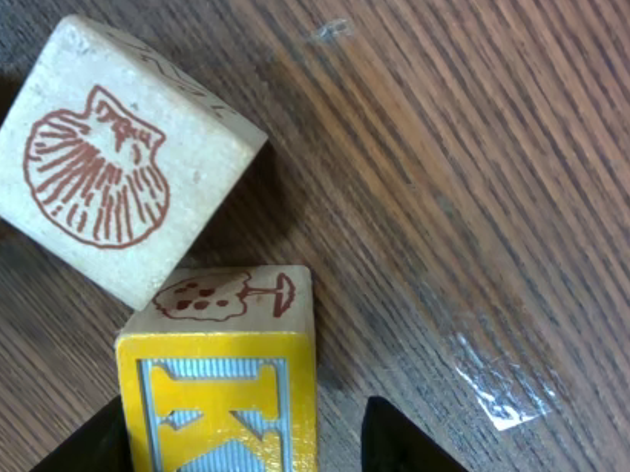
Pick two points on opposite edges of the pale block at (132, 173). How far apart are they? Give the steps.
Actual span ≈ 3.0 cm
Endpoints: (19, 93), (205, 224)
Apparent span = √((205 − 19)² + (224 − 93)²) = 228 px
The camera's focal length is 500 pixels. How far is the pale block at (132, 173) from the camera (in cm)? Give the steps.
Depth = focal length × actual span ÷ apparent span = 500 × 3.0 ÷ 228 = 6.6 cm
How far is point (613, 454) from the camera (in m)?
0.10
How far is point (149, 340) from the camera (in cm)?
7.3
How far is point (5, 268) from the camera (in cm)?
10.5
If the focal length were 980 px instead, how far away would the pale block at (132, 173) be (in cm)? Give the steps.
Depth = focal length × actual span ÷ apparent span = 980 × 3.0 ÷ 228 = 12.9 cm
